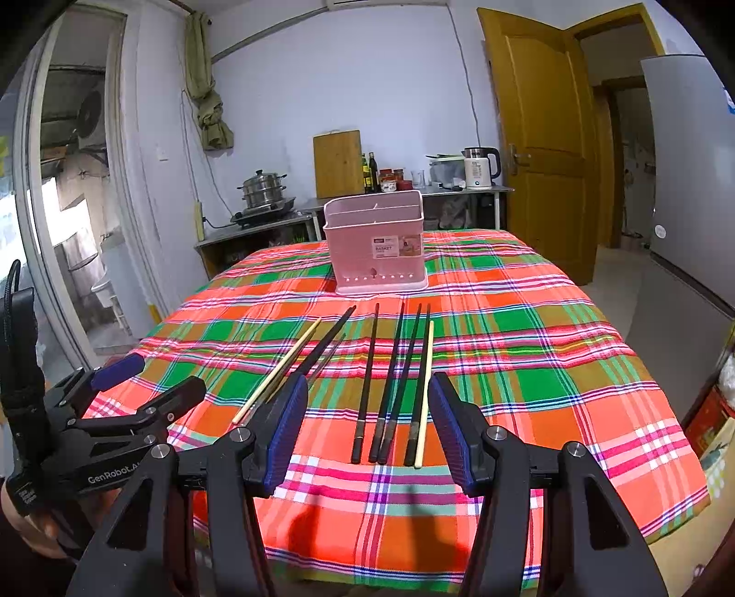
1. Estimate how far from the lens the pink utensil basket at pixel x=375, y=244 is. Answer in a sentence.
It's about 1.3 feet away.
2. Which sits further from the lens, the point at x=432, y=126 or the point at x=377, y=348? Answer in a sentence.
The point at x=432, y=126 is the more distant one.
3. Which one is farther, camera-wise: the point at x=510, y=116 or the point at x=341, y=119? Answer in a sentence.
The point at x=341, y=119 is the farther one.
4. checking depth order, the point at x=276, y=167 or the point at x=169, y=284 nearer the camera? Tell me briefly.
The point at x=169, y=284.
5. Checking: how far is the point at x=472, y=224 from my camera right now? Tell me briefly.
5.7 feet or so.
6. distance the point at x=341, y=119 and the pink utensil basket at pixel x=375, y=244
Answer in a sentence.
It's about 5.4 feet.
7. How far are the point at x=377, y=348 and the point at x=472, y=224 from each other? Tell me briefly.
Around 5.6 feet.
